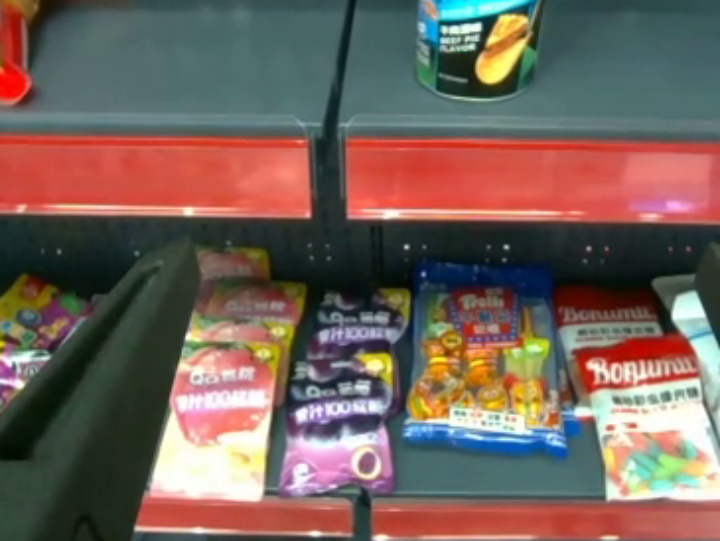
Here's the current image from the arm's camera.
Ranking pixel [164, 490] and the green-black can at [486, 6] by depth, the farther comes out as pixel [164, 490].
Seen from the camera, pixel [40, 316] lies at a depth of 77cm.
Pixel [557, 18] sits 40cm from the camera.
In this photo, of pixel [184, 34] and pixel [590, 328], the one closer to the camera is pixel [184, 34].
